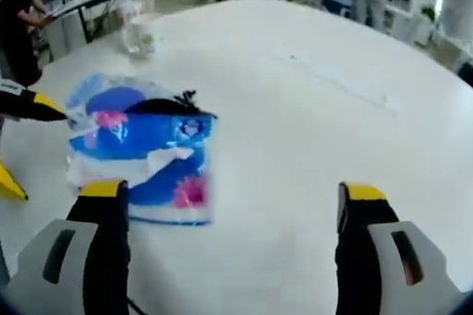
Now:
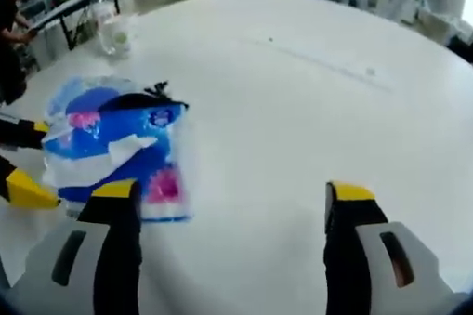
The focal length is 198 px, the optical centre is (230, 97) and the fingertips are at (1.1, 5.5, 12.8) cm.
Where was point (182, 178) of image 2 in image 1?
[208, 187]
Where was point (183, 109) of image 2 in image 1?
[213, 120]
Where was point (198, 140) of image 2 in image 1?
[222, 151]
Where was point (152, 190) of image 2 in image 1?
[178, 194]
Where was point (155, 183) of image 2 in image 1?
[181, 188]
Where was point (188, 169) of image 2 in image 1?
[213, 178]
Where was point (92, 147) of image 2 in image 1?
[119, 149]
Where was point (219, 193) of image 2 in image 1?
[241, 202]
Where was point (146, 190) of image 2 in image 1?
[171, 194]
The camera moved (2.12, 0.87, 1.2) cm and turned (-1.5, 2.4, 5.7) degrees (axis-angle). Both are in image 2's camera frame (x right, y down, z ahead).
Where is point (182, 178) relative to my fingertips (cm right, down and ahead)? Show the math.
Same point in image 1: (208, 187)
Lens distortion: small
With the camera's turn undone = (208, 187) rotated by (1.5, -2.4, -5.7) degrees = (209, 183)
Shift in x = 209 − 182 = 27 px
Pixels from centre = 209 − 230 = -21 px
Depth = (focal length × move right − pixels from centre × move ahead) ÷ shift = (198 × 2.12 − (-21) × 1.2) ÷ 27 = (419.76 − (-25.2)) ÷ 27 = 444.96 ÷ 27 = 16.5 cm
Right of the camera ≈ -4.3 cm
Down from the camera ≈ 7.4 cm
From the fingertips = (right, down, depth) − fingertips = (-4.3, 7.4, 16.5) − (1.1, 5.5, 12.8) = (-5.4, 1.9, 3.7) cm
Between the fingers? no
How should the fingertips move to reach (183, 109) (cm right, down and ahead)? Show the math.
Same point in image 1: (213, 120)
Lens distortion: small
With the camera's turn undone = (213, 120) rotated by (1.5, -2.4, -5.7) degrees = (207, 117)
Shift in x = 207 − 183 = 24 px
Pixels from centre = 207 − 230 = -23 px
Depth = (focal length × move right − pixels from centre × move ahead) ÷ shift = (198 × 2.12 − (-23) × 1.2) ÷ 24 = (419.76 − (-27.6)) ÷ 24 = 447.36 ÷ 24 = 18.6 cm
Right of the camera = (x − centre x) × depth ÷ focal length = (183 − 230) × 18.6 ÷ 198 = -4.4 cm
Down from the camera = (y − centre y) × depth ÷ focal length = (109 − 97) × 18.6 ÷ 198 = 1.1 cm
From the fingertips = (right, down, depth) − fingertips = (-4.4, 1.1, 18.6) − (1.1, 5.5, 12.8) = (-5.5, -4.4, 5.8) cm
Between the fingers? no
